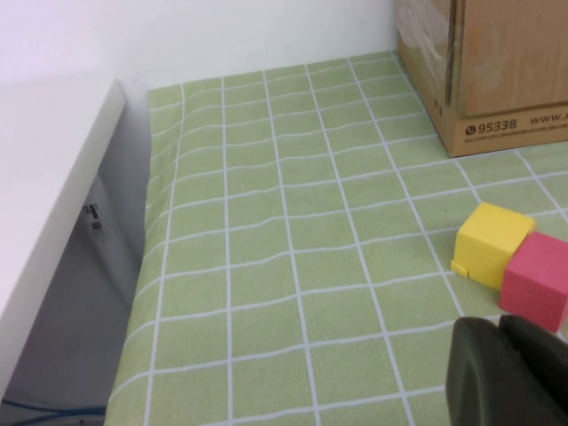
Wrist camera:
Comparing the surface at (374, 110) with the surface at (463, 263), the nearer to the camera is the surface at (463, 263).
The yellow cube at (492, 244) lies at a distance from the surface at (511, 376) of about 253 millimeters.
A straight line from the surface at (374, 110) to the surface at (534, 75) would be 161 millimeters long.
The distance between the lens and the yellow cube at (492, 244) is 321 millimeters.
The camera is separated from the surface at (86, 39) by 597 millimeters.
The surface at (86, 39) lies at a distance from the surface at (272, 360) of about 448 millimeters.
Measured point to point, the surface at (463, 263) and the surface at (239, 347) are 152 millimeters apart.
